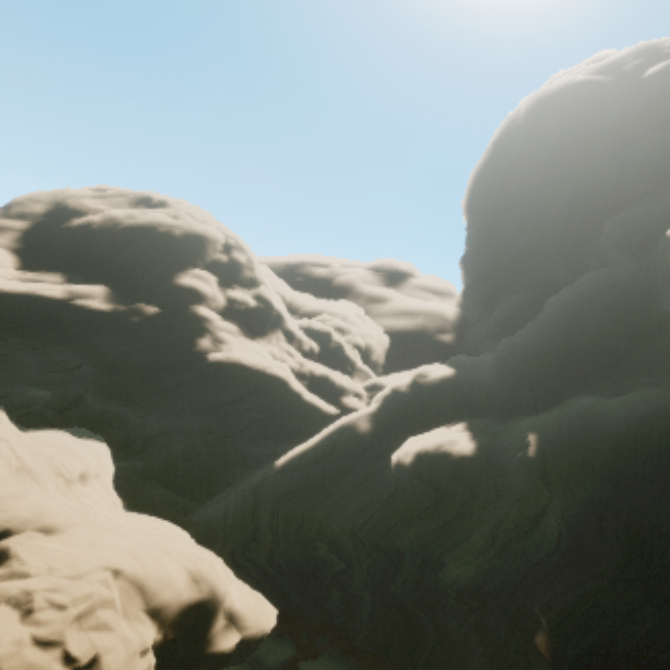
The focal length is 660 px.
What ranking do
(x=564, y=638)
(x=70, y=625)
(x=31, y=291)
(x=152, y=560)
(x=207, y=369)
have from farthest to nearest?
(x=207, y=369) → (x=31, y=291) → (x=152, y=560) → (x=564, y=638) → (x=70, y=625)

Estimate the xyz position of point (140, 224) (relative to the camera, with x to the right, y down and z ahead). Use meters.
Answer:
(-12.49, -7.42, 44.11)

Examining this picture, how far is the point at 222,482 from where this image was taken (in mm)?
50990

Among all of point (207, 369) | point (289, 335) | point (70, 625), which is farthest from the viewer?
point (289, 335)

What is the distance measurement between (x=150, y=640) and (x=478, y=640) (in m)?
14.8

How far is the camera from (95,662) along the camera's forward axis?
19994mm

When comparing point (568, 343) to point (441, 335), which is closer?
point (568, 343)

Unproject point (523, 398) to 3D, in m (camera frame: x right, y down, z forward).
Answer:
(11.20, 3.64, 37.92)

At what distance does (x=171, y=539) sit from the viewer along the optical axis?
1024 inches

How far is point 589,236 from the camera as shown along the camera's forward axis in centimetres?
5407

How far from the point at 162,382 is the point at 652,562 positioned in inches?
1199

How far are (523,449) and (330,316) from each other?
37.7 meters

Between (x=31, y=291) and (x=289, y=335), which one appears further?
(x=289, y=335)

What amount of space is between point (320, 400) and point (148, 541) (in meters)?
26.0

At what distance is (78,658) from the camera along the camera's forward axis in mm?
19506

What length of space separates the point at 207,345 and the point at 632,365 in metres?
25.8

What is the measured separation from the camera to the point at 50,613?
64.7 ft

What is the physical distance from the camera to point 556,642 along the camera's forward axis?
71.5ft

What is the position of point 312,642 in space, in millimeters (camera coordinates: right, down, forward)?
(-1004, 17110, 38801)

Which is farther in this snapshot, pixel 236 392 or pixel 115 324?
pixel 236 392

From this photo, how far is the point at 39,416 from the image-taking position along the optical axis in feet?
150

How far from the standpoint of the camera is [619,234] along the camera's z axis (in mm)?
44964

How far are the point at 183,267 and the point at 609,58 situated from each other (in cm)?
4959
